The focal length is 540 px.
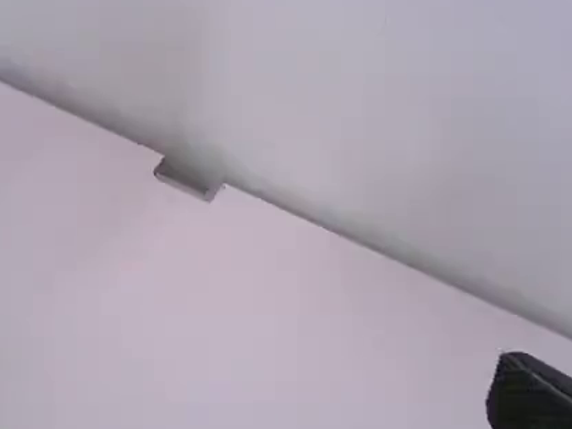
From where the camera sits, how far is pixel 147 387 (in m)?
0.384

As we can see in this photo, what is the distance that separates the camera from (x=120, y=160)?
0.514m

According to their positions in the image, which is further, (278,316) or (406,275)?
(406,275)

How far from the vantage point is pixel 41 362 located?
37.4 cm

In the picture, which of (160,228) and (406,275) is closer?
(160,228)

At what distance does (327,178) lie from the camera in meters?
0.510

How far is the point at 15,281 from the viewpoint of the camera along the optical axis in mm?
406

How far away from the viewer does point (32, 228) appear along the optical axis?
439mm

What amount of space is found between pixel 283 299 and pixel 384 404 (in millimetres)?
112

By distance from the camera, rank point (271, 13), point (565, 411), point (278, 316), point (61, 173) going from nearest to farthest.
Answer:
point (565, 411) < point (271, 13) < point (278, 316) < point (61, 173)

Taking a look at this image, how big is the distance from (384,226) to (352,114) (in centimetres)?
12.4

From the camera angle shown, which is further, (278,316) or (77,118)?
(77,118)

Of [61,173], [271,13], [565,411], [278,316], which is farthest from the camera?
[61,173]

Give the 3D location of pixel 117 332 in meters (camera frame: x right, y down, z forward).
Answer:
(-0.128, 0.089, 0.404)

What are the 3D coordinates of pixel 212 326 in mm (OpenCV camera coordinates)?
(-59, 88, 428)

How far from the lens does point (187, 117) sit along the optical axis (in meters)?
0.521

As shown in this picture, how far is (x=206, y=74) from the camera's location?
1.573 ft

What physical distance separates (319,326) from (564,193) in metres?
0.218

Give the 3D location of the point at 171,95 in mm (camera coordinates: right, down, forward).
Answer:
(-111, -115, 509)

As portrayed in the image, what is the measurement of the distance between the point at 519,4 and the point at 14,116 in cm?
45.3

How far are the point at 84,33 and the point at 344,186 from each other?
0.945 feet

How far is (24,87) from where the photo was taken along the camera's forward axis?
1.862 ft

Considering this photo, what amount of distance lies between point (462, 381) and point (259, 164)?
26.0 centimetres
